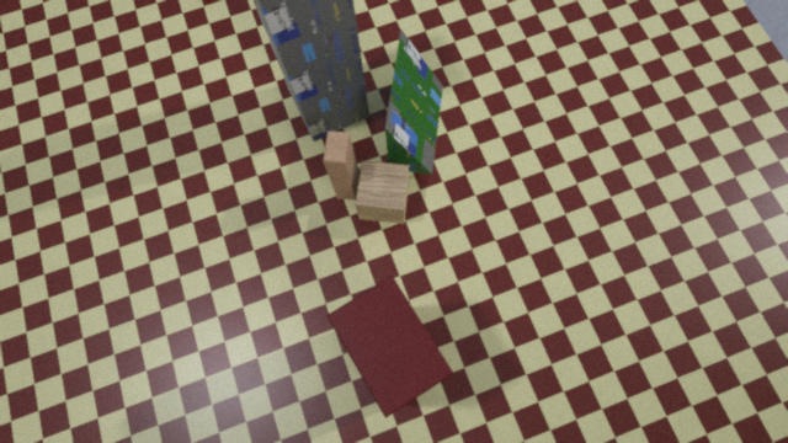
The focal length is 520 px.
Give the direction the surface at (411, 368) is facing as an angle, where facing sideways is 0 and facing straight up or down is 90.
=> 90°
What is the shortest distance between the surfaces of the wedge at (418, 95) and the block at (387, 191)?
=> 8 mm
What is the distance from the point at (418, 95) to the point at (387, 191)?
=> 75 mm
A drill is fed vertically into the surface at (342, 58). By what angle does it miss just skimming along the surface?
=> 0°
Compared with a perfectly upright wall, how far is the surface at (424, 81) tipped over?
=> 27°
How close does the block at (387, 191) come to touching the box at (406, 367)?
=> 61 mm
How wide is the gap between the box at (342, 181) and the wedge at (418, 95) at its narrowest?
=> 22 mm
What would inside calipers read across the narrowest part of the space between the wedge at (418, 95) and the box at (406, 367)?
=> 102 mm
